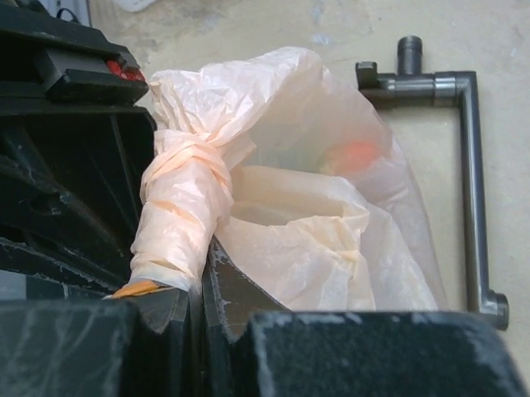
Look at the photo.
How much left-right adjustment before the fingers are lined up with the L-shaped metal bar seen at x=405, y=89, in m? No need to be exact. For the L-shaped metal bar seen at x=405, y=89: 0.17 m to the right.
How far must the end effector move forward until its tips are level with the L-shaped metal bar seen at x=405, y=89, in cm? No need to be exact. About 20 cm along the axis.
